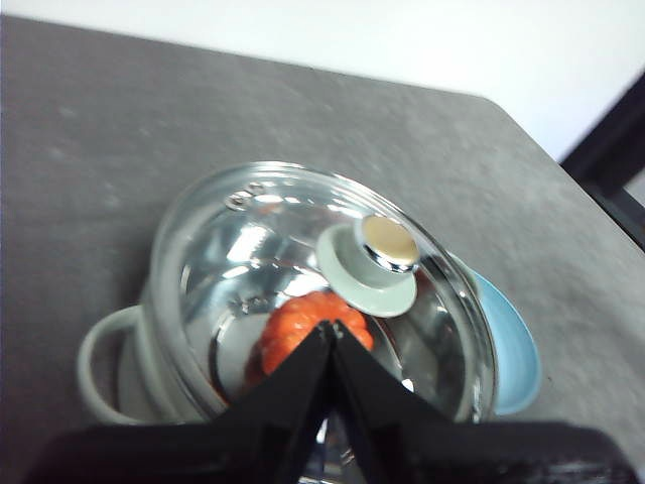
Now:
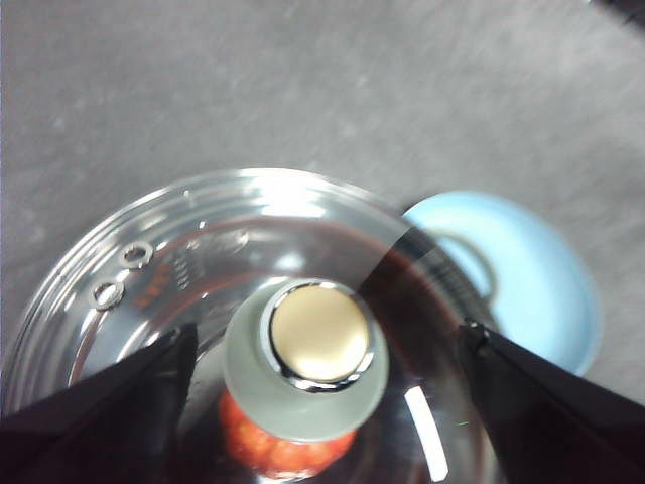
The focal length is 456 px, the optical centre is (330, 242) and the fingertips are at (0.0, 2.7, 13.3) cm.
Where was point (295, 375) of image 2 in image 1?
[378, 255]
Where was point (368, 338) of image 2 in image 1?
[416, 255]
